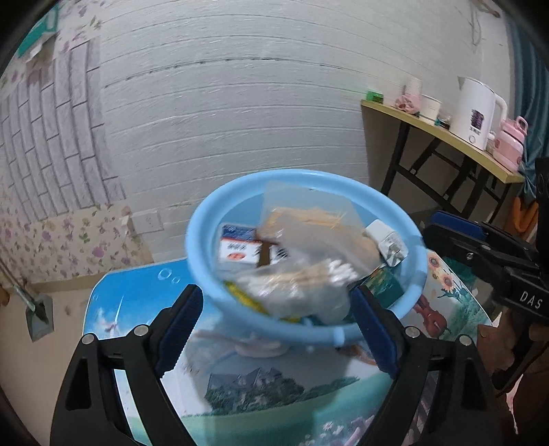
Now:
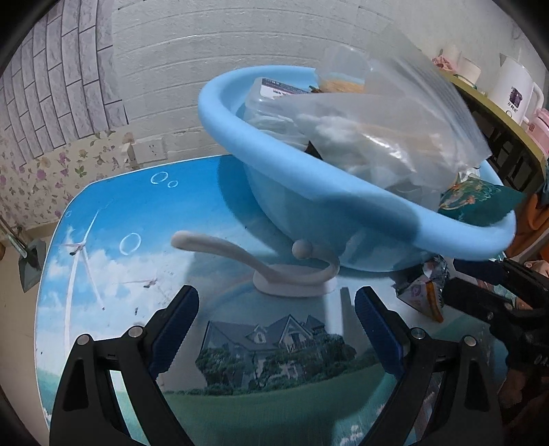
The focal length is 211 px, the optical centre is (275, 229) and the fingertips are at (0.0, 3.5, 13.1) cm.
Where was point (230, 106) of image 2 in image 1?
[203, 244]
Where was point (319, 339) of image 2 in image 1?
[278, 381]
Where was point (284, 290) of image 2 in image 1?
[256, 354]
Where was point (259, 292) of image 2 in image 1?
[240, 355]
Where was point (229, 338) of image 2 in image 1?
[223, 382]
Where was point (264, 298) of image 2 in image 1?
[243, 359]
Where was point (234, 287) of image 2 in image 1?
[224, 353]
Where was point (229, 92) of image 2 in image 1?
[204, 228]
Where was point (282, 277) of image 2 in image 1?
[253, 347]
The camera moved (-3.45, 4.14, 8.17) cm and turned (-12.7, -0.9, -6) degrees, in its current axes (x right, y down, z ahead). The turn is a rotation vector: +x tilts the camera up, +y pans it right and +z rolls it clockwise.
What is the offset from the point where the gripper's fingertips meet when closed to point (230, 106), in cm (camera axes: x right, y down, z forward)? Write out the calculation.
Match in image 1: (203, 244)
Lens distortion: too large to triangulate
Depth by eye ≈ 12.2 cm
Right of the camera ≈ -3.1 cm
Down from the camera ≈ -8.3 cm
Offset = (right, down, depth) - fingertips = (-3.1, -8.3, 12.2) - (0.0, 3.5, 13.1) = (-3.1, -11.8, -0.9) cm
Is that point where the fingertips would close? no
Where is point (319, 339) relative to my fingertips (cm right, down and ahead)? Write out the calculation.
Match in image 1: (278, 381)
Lens distortion: too large to triangulate
Depth by eye ≈ 11.4 cm
Right of the camera ≈ 2.6 cm
Down from the camera ≈ 6.7 cm
Offset = (right, down, depth) - fingertips = (2.6, 6.7, 11.4) - (0.0, 3.5, 13.1) = (2.6, 3.2, -1.7) cm
Is that point where the fingertips would close? no
